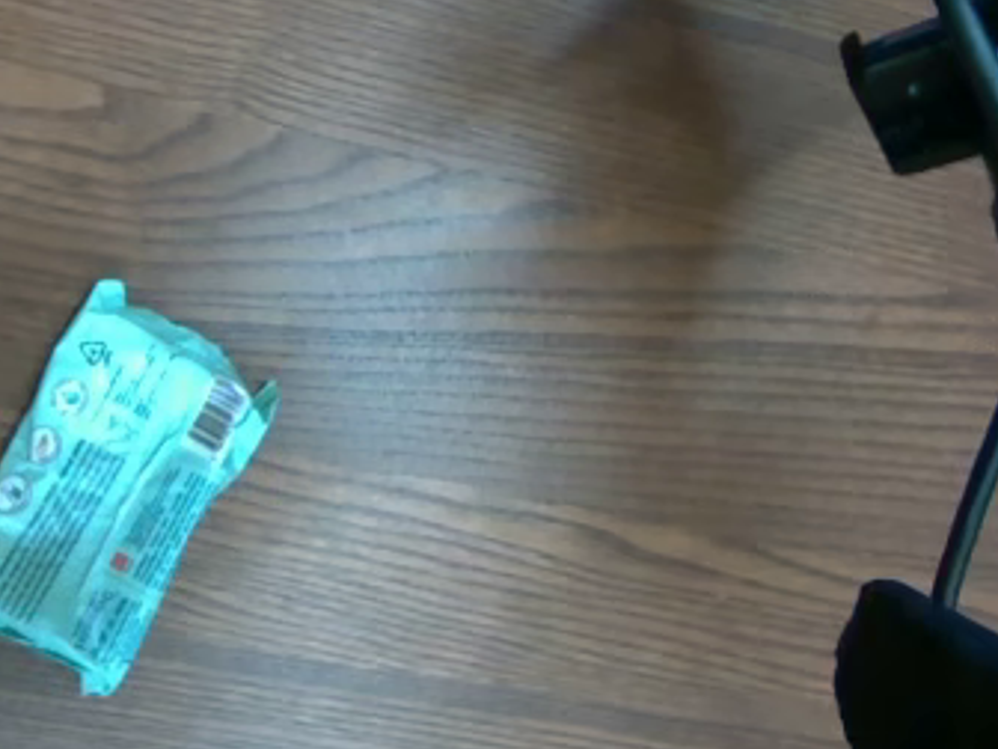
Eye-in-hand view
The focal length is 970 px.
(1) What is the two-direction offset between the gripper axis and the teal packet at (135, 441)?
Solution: Left: 0.084 m; down: 0.124 m.
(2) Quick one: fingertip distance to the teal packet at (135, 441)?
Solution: 0.253 m.
